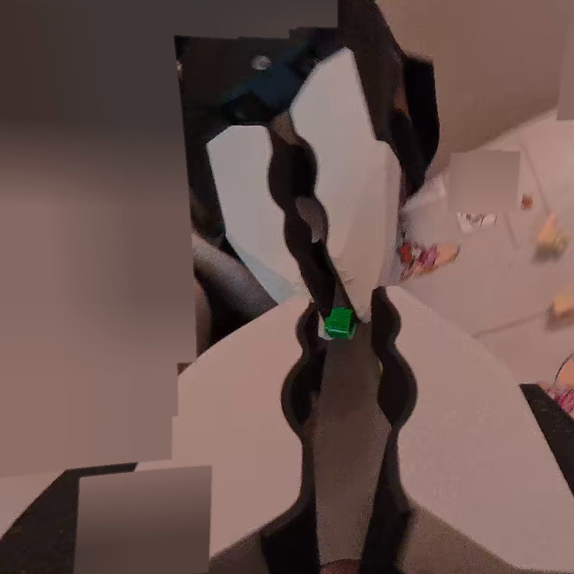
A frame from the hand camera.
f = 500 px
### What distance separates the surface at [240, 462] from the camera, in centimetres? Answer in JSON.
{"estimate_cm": 7.7}

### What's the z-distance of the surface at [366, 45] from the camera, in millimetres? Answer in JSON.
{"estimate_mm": 171}

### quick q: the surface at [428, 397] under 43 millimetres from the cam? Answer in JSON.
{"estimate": false}

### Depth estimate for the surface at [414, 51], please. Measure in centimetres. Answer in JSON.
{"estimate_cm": 36.3}

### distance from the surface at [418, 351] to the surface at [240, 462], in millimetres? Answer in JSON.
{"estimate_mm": 44}

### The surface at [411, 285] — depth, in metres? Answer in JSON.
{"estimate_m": 0.235}

